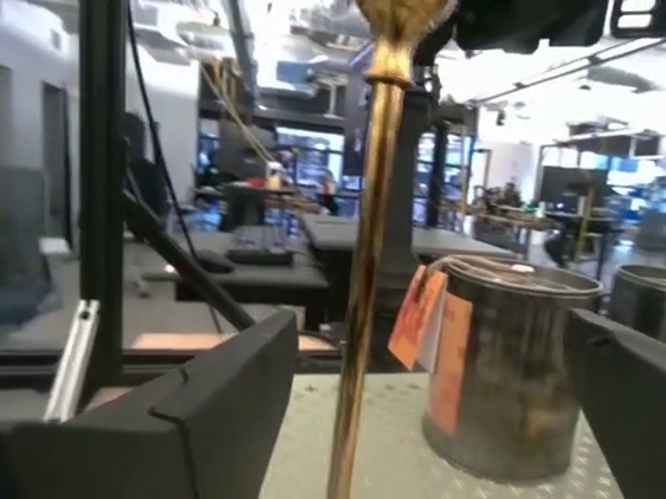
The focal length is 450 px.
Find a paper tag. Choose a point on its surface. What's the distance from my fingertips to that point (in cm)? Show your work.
Where the fingertips would meet: at (434, 329), depth ~ 10.9 cm
Paper tag: at (411, 344), depth ~ 23.0 cm
Ahead = object depth - fingertip depth = 23.0 - 10.9 = 12.1 cm
Right of the fingertips ~ 0.0 cm
Down from the fingertips ~ 2.8 cm
Distance = sqrt(ahead**2 + right**2 + down**2) = sqrt(12.1**2 + 0.0**2 + 2.8**2) = 12.4 cm
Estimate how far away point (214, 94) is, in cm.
419.3
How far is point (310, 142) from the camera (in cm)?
426.7
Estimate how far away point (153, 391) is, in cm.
6.5
